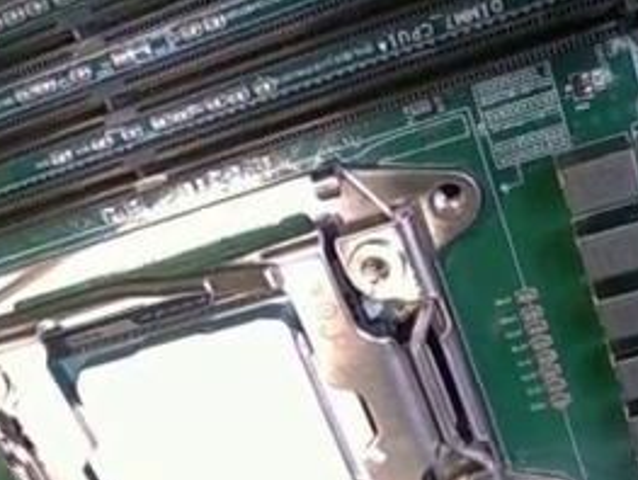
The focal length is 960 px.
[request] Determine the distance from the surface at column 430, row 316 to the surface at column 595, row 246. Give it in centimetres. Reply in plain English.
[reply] Estimated: 2.7 cm.
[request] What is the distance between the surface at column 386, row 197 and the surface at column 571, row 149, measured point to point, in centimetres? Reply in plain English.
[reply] It's about 2.7 cm.
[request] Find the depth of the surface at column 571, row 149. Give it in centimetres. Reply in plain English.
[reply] The camera is 13.7 cm from the surface at column 571, row 149.
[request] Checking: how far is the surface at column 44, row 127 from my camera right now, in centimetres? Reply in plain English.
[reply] Approximately 14.6 cm.
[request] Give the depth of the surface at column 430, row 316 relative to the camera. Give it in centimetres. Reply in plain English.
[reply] It's about 14.5 cm away.
